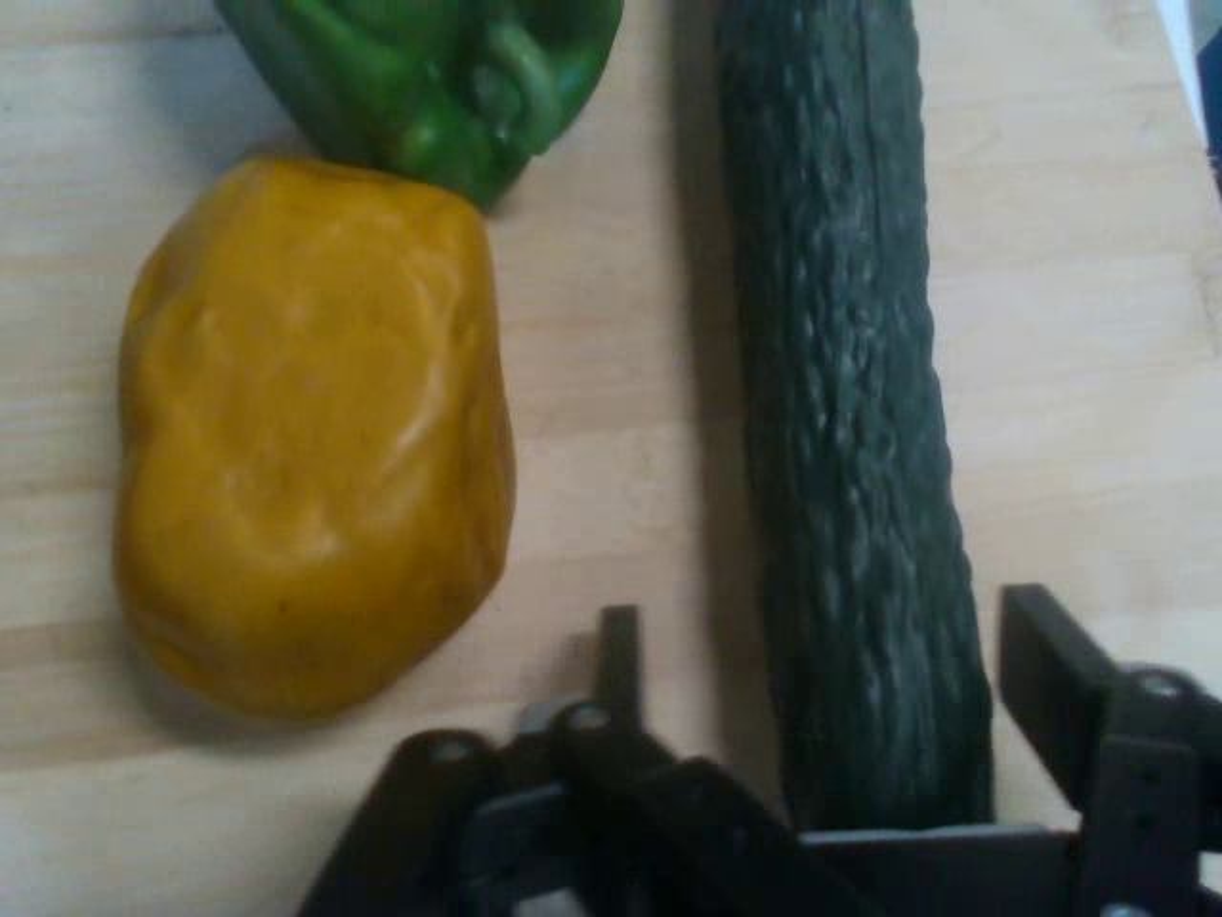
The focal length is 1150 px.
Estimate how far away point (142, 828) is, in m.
0.194
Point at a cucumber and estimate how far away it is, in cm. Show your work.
Position in the image: (848, 438)
Edge pixels: (745, 423), (942, 402)
Apparent size = √((942 − 745)² + (423 − 402)²) = 198 px
Physical size ≈ 3.3 cm
Depth = focal length × physical size ÷ apparent size = 1150 × 3.3 ÷ 198 = 19.2 cm
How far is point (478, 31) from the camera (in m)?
0.190
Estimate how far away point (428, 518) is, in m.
0.162
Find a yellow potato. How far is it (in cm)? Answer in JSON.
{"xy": [314, 438], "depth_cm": 16.0}
